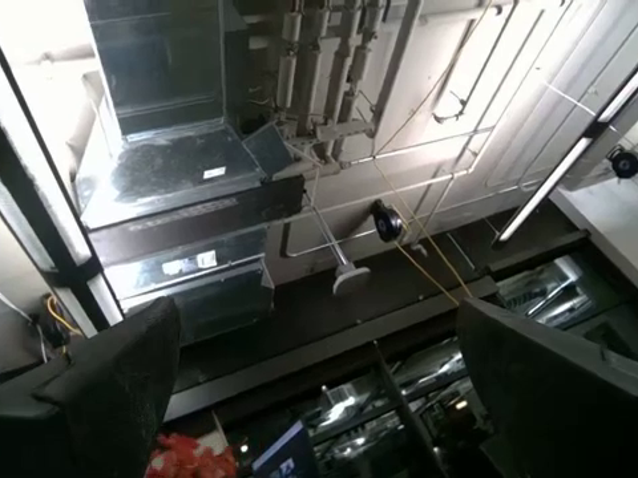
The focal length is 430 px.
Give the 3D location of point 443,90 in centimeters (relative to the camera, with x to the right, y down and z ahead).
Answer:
(79.3, -95.2, 282.6)

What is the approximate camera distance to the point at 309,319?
3.70 meters

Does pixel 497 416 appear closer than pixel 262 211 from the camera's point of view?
Yes

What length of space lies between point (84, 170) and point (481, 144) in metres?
2.91

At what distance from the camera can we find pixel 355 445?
3.50 metres

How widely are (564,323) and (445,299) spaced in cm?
148.2

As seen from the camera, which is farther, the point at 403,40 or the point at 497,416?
the point at 403,40

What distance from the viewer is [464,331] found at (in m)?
0.11

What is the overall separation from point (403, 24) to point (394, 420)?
297.2 centimetres

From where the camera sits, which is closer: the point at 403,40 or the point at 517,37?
the point at 403,40

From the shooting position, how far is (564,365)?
0.246 ft

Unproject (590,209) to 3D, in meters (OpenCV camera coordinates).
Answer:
(2.706, -0.298, 4.488)

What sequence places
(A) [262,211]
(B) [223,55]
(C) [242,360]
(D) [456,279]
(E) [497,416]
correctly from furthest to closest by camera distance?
(D) [456,279]
(C) [242,360]
(A) [262,211]
(B) [223,55]
(E) [497,416]

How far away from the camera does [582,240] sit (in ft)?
14.91

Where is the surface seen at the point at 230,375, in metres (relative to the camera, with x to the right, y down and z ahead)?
(-0.702, 1.079, 3.353)

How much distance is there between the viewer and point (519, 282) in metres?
4.68

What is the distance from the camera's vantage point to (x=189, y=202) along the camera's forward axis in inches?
89.50

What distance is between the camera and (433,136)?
10.485ft

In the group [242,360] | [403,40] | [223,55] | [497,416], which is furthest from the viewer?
[242,360]

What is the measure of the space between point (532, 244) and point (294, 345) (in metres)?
2.68

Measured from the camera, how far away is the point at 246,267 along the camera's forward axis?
10.283 feet

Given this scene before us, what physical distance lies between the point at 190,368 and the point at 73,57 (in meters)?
2.44

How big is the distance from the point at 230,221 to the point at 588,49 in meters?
2.74

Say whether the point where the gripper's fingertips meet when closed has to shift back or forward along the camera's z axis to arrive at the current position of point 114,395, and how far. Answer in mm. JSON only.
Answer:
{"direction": "back", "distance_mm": 41}

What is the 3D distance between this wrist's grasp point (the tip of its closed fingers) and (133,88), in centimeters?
158.9

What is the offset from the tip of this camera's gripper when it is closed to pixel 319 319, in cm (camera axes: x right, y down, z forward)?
(-0.2, 67.3, 360.2)

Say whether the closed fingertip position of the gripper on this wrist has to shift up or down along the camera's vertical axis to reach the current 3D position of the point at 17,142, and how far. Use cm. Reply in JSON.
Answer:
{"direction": "up", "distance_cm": 26.7}
